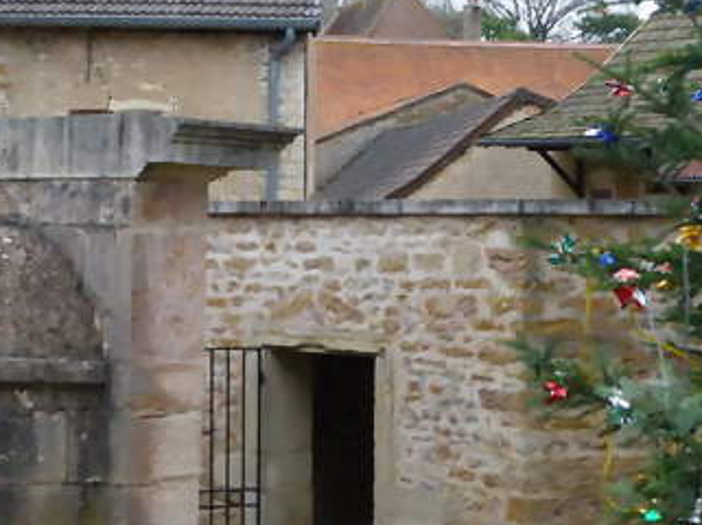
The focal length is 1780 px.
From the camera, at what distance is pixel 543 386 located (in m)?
7.57

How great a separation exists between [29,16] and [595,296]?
9.39 metres

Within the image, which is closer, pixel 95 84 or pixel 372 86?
pixel 95 84

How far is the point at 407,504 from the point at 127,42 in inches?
342

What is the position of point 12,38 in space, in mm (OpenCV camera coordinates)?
(-3560, -2357, 18812)

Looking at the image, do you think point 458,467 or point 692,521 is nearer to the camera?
point 692,521

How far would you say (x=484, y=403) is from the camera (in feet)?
35.8

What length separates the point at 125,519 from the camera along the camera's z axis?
774cm

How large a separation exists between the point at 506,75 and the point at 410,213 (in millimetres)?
23089

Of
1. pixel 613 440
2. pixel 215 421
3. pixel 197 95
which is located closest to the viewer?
pixel 613 440

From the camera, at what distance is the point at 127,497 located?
773cm

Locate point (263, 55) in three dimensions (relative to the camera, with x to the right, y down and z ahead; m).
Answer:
(-0.91, -2.15, 18.53)

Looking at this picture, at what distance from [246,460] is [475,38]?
30.9 metres

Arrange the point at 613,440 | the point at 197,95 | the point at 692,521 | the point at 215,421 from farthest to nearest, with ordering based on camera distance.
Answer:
the point at 197,95 > the point at 215,421 > the point at 613,440 > the point at 692,521

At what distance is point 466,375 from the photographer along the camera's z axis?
433 inches

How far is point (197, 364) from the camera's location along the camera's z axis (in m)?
8.01

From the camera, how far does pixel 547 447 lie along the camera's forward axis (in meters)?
10.7

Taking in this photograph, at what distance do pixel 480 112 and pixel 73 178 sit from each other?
16371mm

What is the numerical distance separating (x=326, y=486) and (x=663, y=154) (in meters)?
7.07

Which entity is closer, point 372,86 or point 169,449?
point 169,449

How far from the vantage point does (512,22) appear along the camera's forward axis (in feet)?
172

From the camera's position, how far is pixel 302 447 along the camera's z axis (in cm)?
1281

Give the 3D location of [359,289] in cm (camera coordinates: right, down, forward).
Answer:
(6, 18, 1161)
